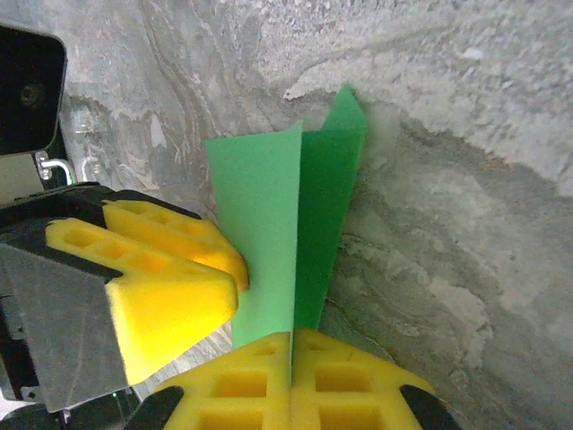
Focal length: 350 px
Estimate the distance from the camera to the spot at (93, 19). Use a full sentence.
From the lens, the spot at (93, 19) is about 23.5 centimetres away.
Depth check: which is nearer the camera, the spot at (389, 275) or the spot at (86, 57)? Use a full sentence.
Out of the spot at (389, 275) and the spot at (86, 57), closest to the camera is the spot at (389, 275).
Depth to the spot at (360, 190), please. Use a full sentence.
In this image, the depth of the spot at (360, 190) is roughly 8.6 centimetres.
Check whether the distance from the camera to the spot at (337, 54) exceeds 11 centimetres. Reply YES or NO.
NO
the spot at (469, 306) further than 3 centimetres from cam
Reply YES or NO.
YES
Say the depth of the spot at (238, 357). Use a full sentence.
From where the picture was taken, the spot at (238, 357) is about 7.5 centimetres away.
